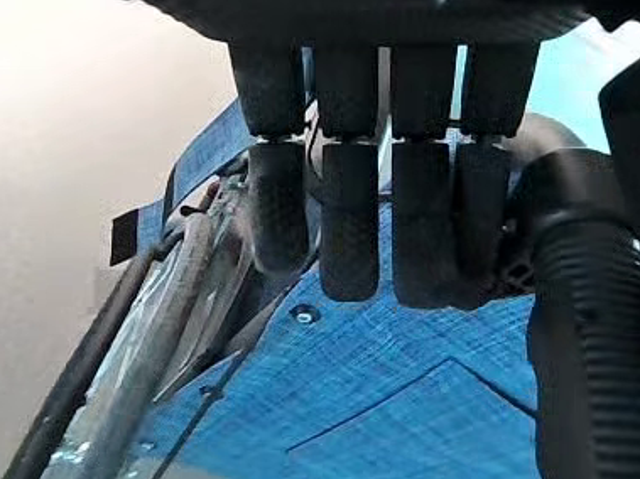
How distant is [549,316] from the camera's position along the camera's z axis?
0.260 feet

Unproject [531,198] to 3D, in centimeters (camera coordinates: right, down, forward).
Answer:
(4.4, -0.9, 10.1)

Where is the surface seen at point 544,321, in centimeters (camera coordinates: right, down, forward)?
(3.6, 1.3, 7.9)

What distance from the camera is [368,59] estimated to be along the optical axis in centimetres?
10.2

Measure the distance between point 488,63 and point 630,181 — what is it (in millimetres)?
42

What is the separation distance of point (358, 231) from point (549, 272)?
0.04 metres

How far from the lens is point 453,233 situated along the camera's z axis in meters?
0.10

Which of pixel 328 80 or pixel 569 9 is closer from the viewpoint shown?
pixel 569 9

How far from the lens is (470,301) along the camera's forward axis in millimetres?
109

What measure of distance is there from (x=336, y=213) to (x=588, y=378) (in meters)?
0.06

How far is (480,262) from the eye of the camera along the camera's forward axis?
105 millimetres

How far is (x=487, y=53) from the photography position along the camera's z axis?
0.304ft

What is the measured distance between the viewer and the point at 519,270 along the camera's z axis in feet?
0.34

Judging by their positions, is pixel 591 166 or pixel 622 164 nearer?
pixel 622 164

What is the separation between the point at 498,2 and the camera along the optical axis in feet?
0.21

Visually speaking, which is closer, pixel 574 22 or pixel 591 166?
pixel 574 22

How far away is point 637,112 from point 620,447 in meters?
0.04

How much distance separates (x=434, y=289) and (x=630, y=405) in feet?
0.16

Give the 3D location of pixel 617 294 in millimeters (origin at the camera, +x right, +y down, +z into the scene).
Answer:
(47, 9, 75)

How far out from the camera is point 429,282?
107mm
